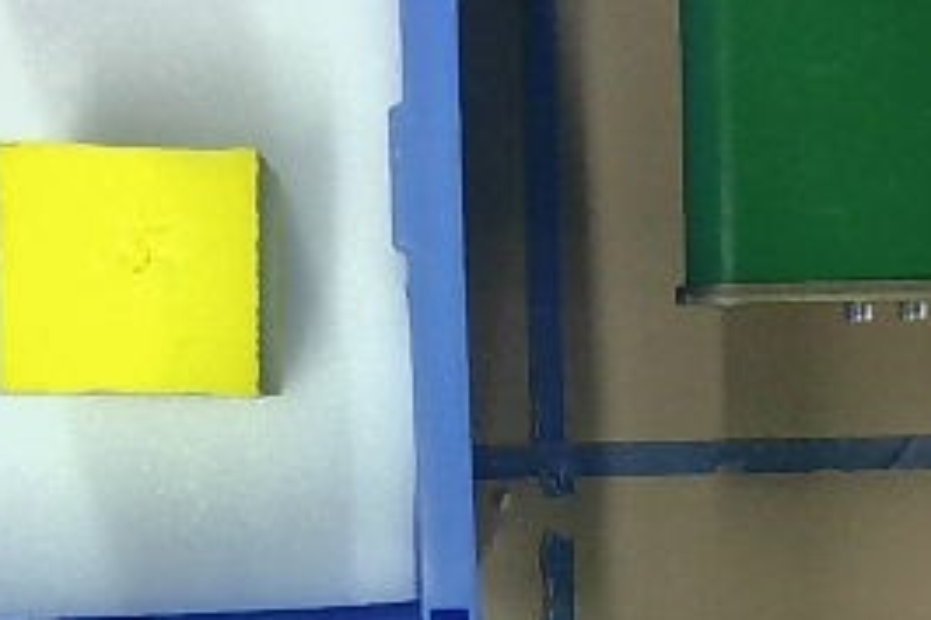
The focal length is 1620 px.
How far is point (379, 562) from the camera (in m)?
0.448
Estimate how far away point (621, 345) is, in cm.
47.8
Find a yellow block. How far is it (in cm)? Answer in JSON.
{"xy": [124, 246], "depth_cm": 38.9}
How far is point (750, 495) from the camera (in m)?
0.483
